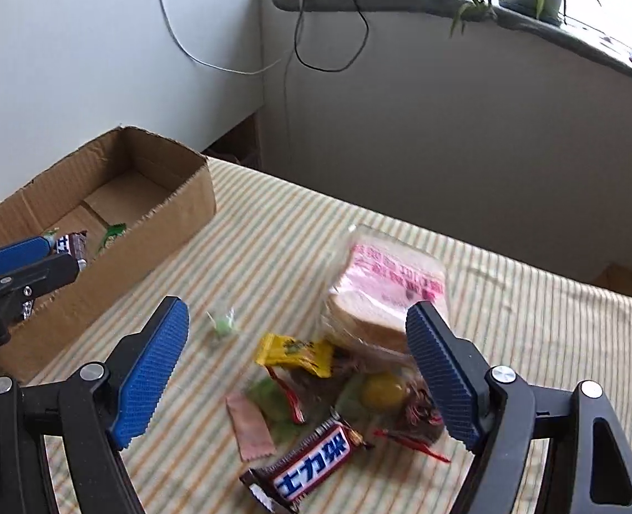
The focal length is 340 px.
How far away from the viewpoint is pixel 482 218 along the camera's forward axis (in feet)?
2.280

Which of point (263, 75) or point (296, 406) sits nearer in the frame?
point (296, 406)

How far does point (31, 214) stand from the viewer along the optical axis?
0.276 m

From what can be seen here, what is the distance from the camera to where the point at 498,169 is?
0.603 m

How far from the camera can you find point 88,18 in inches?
11.23

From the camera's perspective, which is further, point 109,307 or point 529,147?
point 529,147

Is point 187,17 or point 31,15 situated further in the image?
point 187,17

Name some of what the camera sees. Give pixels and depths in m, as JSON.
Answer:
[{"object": "small green candy", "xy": [223, 324], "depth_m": 0.253}, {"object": "white cabinet", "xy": [71, 30], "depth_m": 0.273}, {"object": "pink wrapper", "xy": [251, 429], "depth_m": 0.201}, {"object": "yellow packet", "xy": [298, 354], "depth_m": 0.203}, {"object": "round yellow sweet", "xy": [382, 391], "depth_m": 0.204}]

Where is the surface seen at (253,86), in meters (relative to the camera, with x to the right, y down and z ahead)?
(-0.138, -0.382, 0.695)

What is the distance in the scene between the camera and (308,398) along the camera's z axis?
208 millimetres

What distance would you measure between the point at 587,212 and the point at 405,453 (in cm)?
66.8

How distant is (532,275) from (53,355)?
0.434 metres

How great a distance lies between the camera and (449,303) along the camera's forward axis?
273mm

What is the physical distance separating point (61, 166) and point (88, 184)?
0.044 metres

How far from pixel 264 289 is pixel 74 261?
15.2 centimetres

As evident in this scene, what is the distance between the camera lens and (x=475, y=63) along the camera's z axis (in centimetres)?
48.8

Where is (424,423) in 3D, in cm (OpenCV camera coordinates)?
(6.5, 10.1, 18.1)

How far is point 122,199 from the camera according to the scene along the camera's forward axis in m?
0.333
